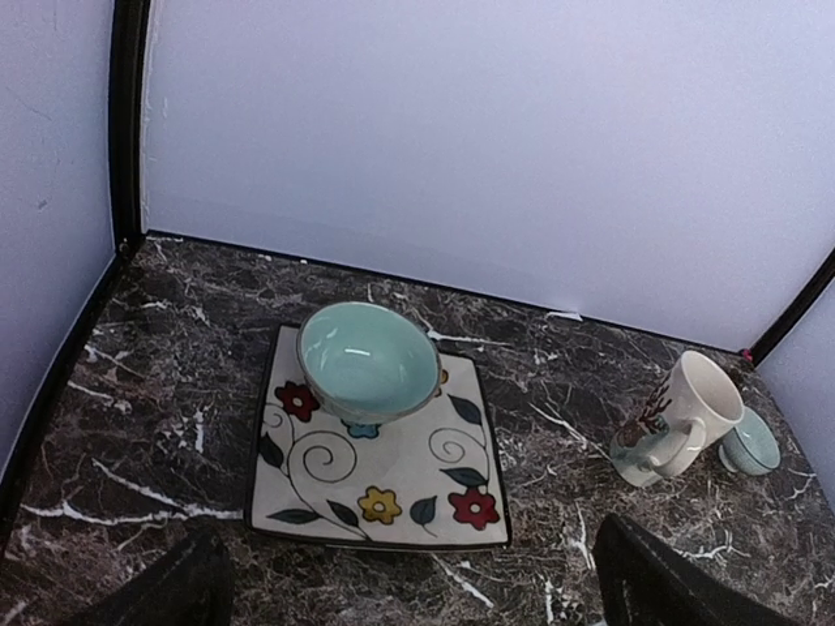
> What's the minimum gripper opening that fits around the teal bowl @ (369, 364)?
4.5 inches.
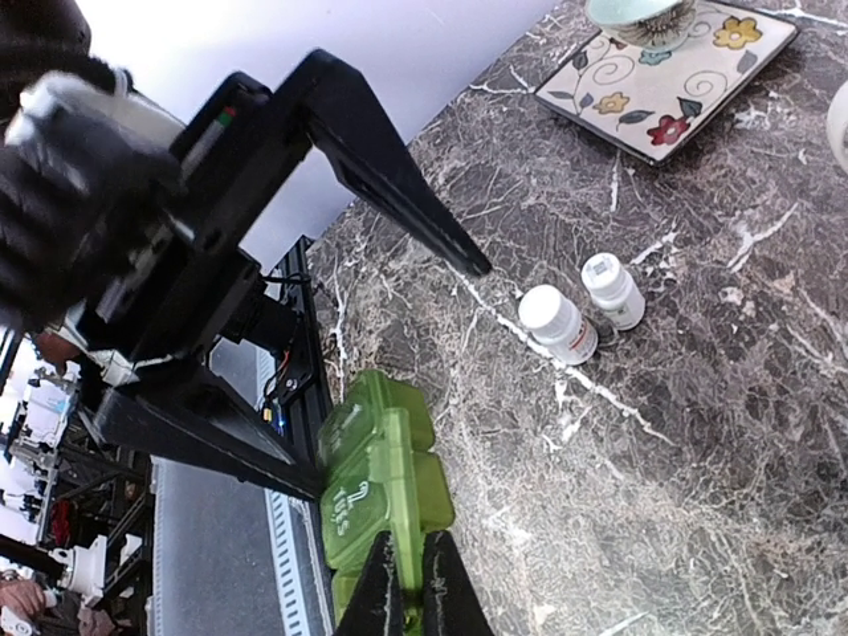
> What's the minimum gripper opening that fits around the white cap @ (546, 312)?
1.3 inches.
